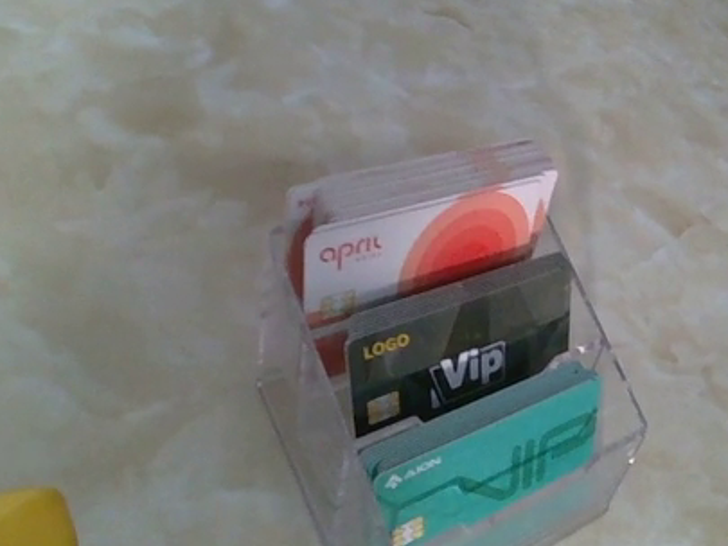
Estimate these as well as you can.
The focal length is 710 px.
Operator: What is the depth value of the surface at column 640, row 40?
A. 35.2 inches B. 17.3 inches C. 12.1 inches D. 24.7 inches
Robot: B.
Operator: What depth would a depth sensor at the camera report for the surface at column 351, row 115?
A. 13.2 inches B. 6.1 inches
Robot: A.
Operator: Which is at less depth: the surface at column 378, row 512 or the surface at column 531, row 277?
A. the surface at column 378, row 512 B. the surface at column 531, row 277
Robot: A.
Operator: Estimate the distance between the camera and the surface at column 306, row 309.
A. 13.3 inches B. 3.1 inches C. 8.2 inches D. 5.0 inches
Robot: C.
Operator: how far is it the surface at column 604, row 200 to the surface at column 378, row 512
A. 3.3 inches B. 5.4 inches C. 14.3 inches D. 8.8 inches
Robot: D.
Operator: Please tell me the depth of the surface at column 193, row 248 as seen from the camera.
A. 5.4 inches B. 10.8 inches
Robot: B.
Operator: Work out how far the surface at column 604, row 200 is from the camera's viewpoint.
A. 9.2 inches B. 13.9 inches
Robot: B.
